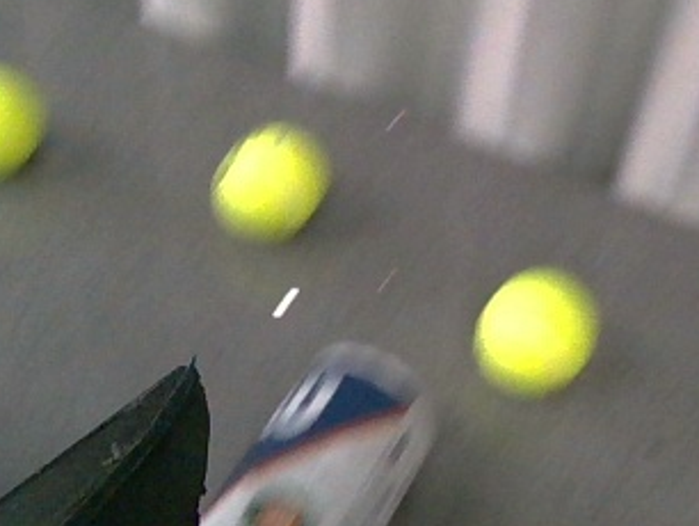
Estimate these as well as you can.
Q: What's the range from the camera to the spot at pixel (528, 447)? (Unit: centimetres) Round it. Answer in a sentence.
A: From the lens, the spot at pixel (528, 447) is about 51 cm away.
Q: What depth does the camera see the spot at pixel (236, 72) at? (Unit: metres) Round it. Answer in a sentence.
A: From where the picture was taken, the spot at pixel (236, 72) is about 0.76 m away.
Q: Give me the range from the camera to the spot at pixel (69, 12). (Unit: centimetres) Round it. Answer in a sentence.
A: Seen from the camera, the spot at pixel (69, 12) lies at a depth of 81 cm.
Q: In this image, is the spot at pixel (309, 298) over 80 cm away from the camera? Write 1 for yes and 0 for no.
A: 0
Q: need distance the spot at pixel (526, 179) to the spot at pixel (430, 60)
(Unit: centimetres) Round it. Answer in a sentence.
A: The spot at pixel (430, 60) lies at a distance from the spot at pixel (526, 179) of about 14 cm.
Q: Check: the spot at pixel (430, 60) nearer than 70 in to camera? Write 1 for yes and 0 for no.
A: 1
